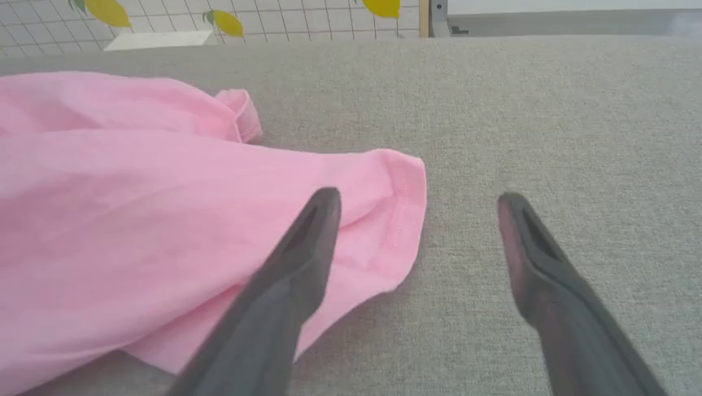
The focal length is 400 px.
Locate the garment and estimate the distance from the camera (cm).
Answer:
[86, 214], 18.3 cm

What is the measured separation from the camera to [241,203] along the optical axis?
18.2 cm

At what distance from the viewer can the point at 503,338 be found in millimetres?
169

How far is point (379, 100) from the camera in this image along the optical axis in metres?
0.292

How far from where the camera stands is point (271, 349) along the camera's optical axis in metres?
0.068

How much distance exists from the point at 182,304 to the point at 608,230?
0.203 m

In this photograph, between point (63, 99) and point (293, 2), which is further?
point (293, 2)

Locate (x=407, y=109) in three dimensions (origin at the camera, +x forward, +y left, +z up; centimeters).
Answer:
(28.1, -4.1, 6.3)

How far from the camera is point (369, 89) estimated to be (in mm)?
306

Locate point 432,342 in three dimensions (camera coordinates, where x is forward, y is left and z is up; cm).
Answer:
(17.3, -3.5, -6.1)

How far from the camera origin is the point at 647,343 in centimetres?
15.9

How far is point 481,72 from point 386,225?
0.614 ft

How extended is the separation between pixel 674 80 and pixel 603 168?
14.0cm

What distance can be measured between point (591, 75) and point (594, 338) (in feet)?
0.976

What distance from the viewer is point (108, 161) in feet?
0.603

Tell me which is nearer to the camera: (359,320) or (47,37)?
(359,320)

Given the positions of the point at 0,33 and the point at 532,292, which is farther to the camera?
the point at 0,33

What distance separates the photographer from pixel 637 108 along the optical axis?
258mm
